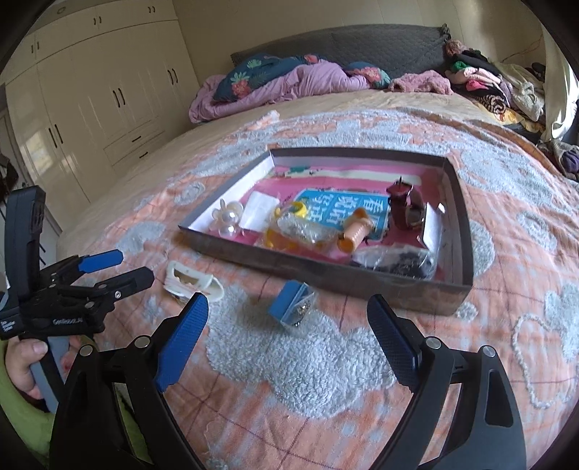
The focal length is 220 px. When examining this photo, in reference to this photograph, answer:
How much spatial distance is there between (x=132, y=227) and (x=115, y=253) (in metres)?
0.211

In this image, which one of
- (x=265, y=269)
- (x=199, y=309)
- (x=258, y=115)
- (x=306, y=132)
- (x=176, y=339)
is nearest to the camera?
(x=176, y=339)

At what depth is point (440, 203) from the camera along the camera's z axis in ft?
0.748

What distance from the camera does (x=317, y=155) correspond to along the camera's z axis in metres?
0.349

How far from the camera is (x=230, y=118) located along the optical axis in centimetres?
128.0

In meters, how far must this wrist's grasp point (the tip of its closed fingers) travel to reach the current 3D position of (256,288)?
0.081

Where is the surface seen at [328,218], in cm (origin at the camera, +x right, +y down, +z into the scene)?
(4.6, -2.1, 24.7)

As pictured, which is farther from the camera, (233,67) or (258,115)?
(233,67)

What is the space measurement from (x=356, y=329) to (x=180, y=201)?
0.395m

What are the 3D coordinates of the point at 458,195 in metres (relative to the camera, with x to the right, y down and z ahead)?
(0.186, -0.046, 0.187)

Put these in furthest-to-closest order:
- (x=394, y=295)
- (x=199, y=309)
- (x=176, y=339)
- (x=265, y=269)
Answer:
(x=265, y=269) → (x=394, y=295) → (x=199, y=309) → (x=176, y=339)

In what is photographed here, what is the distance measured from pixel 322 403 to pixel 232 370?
7.5cm

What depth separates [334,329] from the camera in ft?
0.535

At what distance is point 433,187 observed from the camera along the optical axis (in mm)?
252

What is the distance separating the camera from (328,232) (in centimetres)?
19.5

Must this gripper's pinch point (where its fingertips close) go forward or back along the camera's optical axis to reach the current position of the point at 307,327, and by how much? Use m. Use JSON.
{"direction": "forward", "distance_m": 0.041}

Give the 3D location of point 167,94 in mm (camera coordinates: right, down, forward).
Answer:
(-1403, -1672, 1911)

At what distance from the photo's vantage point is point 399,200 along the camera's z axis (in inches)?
6.29

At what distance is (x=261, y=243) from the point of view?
0.227 meters

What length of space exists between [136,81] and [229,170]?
237.1cm

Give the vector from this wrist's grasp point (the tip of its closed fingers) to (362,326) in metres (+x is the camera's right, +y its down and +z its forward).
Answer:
(0.057, 0.033, 0.028)

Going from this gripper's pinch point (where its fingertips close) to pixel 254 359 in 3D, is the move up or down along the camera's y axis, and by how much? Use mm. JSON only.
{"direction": "down", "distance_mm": 60}

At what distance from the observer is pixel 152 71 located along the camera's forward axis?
1.618 m

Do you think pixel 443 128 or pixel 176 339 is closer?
pixel 176 339

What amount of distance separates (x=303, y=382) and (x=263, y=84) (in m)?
1.620

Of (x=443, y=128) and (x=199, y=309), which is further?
(x=443, y=128)

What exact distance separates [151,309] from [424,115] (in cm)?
80.1
